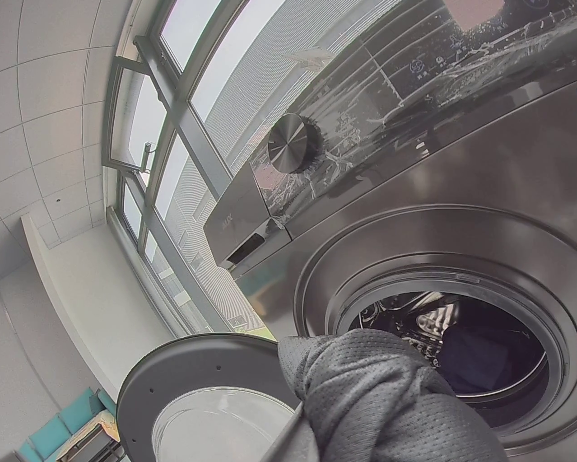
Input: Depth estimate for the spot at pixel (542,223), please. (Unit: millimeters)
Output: 115 mm.
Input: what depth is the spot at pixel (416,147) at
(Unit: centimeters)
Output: 16.5 cm.
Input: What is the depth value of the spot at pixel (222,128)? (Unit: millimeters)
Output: 1494 mm.
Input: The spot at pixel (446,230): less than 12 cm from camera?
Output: No.
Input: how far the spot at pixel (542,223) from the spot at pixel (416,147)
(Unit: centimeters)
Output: 11.7 cm.
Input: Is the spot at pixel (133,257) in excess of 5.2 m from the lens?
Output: No.
